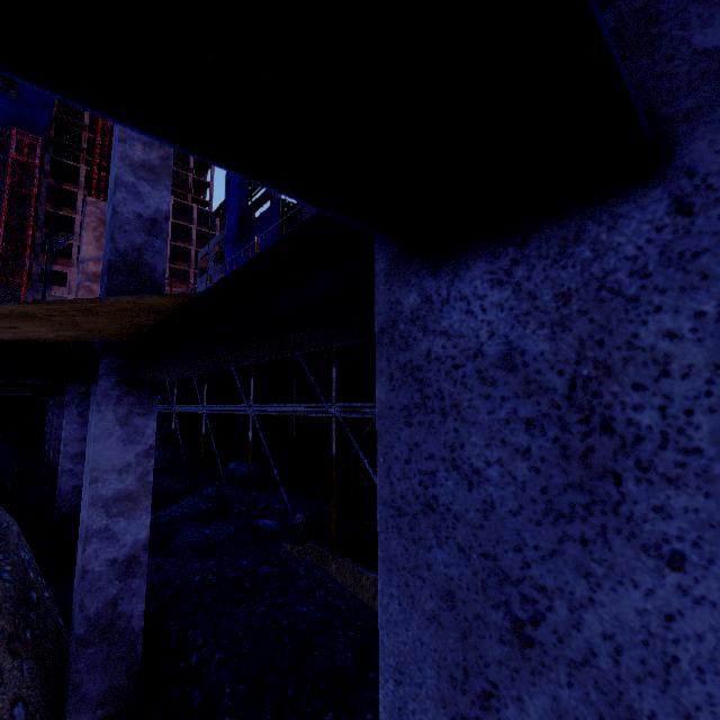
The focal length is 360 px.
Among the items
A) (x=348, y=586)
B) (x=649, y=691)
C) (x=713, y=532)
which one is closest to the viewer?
(x=713, y=532)

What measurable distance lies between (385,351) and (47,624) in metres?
6.42

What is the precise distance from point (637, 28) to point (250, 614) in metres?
6.18

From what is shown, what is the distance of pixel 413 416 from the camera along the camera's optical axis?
63cm

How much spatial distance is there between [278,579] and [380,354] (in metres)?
6.33

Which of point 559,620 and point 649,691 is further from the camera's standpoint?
point 559,620

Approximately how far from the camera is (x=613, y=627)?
399 mm

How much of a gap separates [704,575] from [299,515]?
27.2 ft

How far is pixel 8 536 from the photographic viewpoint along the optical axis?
4734 millimetres

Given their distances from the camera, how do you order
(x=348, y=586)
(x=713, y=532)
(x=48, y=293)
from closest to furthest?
1. (x=713, y=532)
2. (x=348, y=586)
3. (x=48, y=293)

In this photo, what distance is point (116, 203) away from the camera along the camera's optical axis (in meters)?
4.27

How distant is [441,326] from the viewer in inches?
23.8

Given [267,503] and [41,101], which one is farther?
[41,101]

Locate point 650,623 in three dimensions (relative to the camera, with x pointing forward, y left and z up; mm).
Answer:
(376, -304, -276)

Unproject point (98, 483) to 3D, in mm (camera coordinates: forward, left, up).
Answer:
(3904, 2837, -1336)

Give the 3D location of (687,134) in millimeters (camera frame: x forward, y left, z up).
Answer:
(385, -351, 241)

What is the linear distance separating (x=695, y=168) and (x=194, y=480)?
1554 cm

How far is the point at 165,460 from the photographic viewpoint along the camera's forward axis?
15688mm

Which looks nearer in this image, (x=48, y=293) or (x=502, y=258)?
(x=502, y=258)

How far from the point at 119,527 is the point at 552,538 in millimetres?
4861

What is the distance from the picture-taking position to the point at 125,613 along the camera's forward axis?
13.0 ft

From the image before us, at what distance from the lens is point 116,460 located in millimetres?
4031

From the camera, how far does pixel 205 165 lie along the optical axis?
7181 centimetres
